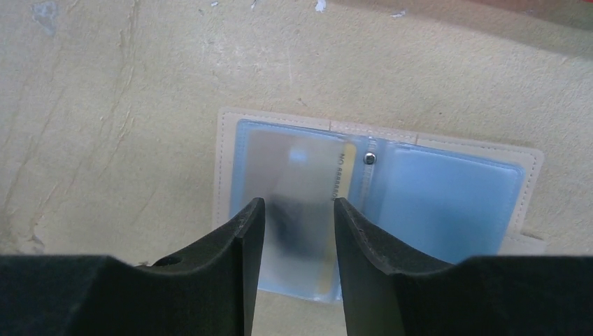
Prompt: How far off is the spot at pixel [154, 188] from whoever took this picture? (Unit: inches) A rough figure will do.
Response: 7

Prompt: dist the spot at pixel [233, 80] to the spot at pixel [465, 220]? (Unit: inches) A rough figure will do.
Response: 5

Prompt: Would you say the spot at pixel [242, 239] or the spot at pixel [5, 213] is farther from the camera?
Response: spot at pixel [5, 213]

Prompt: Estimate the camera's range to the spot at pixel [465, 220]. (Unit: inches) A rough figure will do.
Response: 6

